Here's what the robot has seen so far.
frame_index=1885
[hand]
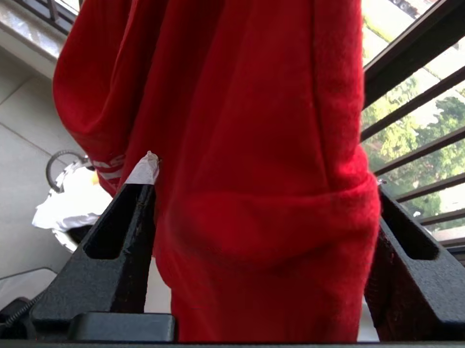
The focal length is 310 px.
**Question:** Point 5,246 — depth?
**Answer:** approximately 106.0 centimetres

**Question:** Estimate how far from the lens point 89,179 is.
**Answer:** approximately 92.2 centimetres

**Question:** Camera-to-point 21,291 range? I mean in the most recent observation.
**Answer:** approximately 84.1 centimetres

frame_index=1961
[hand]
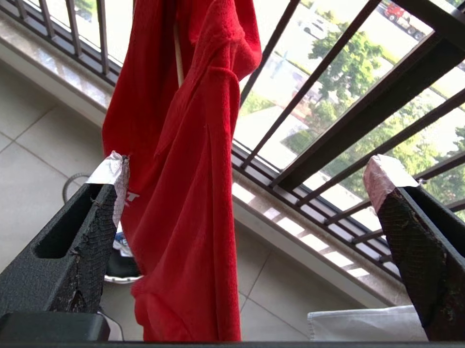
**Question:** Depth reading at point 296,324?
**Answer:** approximately 133.3 centimetres

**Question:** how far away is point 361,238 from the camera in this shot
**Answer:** approximately 114.4 centimetres

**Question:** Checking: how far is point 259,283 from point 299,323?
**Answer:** approximately 24.0 centimetres

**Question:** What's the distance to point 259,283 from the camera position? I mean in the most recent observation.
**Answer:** approximately 136.4 centimetres

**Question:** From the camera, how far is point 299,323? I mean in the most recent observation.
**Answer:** approximately 133.9 centimetres

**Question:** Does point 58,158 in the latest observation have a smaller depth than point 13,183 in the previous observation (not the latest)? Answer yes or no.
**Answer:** no

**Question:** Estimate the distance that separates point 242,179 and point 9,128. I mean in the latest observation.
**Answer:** approximately 103.2 centimetres

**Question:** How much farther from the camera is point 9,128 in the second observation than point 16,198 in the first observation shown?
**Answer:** 18.1 centimetres

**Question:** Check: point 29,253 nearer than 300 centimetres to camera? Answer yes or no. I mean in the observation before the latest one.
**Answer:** yes

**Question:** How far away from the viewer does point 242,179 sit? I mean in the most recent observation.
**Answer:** approximately 117.7 centimetres

